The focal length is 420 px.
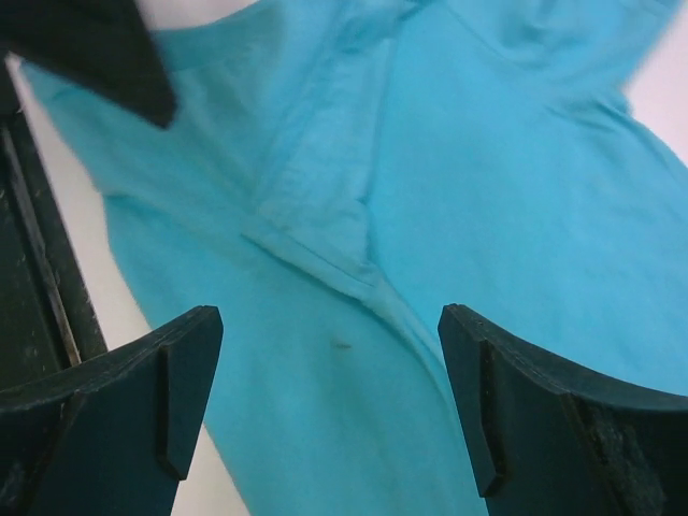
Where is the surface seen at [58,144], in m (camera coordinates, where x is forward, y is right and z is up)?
(0.260, -0.180, 0.072)

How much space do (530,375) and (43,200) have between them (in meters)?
0.29

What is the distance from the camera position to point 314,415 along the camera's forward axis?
0.21m

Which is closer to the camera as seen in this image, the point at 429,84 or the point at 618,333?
the point at 618,333

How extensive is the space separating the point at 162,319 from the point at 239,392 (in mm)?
57

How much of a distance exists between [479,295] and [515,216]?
1.86 inches

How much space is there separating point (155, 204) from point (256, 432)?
135 mm

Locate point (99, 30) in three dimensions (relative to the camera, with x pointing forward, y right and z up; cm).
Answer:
(13.2, -7.8, 7.3)

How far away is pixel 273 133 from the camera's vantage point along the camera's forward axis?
235 mm

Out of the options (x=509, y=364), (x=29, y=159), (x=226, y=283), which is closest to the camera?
(x=509, y=364)

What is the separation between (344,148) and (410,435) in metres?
0.16

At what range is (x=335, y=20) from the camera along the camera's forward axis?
0.780 feet

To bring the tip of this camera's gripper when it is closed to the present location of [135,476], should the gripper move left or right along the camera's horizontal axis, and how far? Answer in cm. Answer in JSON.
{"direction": "left", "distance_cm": 3.9}

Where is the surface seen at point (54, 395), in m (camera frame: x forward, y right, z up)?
(0.072, -0.051, -0.023)

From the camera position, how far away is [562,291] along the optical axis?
21.8 cm

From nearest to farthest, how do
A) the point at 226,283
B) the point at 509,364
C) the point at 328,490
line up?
the point at 509,364 → the point at 328,490 → the point at 226,283

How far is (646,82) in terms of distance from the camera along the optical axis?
9.36 inches

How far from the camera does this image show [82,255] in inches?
9.65

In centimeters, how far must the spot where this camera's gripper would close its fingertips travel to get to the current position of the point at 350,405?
8.5

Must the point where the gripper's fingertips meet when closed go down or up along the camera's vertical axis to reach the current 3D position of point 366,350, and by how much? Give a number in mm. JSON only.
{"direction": "down", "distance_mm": 27}

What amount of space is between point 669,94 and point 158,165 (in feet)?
0.96

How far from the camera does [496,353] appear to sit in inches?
3.80

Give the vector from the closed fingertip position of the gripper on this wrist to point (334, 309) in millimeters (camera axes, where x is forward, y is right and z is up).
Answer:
(73, 0, -6)

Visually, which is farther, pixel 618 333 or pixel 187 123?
pixel 187 123

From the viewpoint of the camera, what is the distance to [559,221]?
0.22m

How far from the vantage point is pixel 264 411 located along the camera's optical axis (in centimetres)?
21.6

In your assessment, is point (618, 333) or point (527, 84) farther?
point (527, 84)
